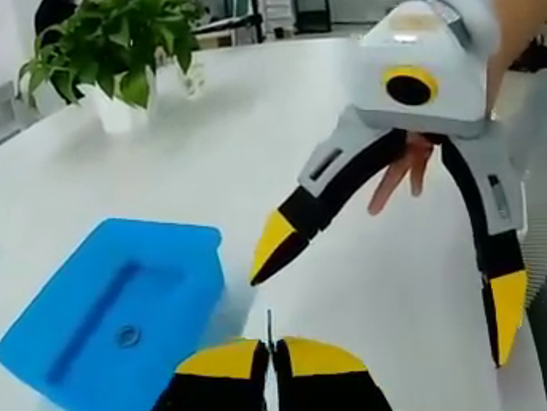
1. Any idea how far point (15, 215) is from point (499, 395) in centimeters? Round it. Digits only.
61
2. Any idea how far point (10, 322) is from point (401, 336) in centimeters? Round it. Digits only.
35
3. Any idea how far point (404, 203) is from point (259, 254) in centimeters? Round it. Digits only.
20
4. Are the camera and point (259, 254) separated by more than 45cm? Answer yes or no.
no
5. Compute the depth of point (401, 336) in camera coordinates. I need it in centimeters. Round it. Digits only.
21
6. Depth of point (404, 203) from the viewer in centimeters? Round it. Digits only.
34
